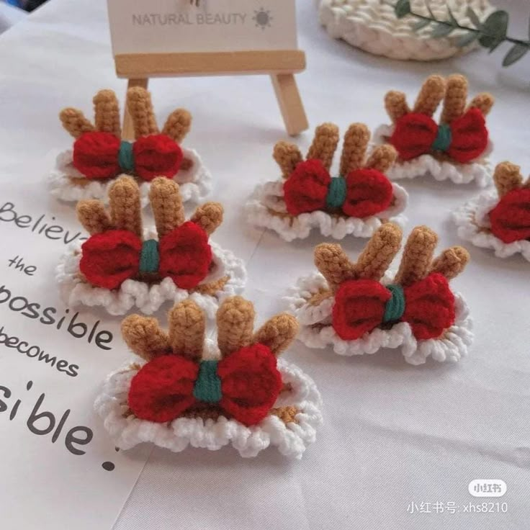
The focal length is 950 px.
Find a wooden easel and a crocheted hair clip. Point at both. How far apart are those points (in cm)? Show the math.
Wooden easel: pixel (222, 67), depth ~ 45.4 cm
Crocheted hair clip: pixel (212, 385), depth ~ 33.2 cm
Offset in the image plane ~ 13.6 cm
Depth offset = 45.4 - 33.2 = 12.2 cm
Straight-line distance = sqrt(offset in the image plane**2 + depth offset**2) = sqrt(13.6**2 + 12.2**2) = 18.3 cm
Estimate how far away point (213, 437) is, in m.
0.332
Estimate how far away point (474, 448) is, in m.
0.347
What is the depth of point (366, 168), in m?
0.418
